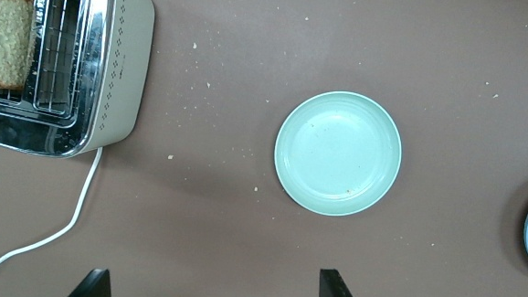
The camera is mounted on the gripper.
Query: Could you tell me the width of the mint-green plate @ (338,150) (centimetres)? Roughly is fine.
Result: 20cm
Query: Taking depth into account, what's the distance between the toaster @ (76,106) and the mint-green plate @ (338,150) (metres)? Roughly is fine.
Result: 0.39m
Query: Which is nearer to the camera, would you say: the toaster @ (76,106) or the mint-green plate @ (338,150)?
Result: the toaster
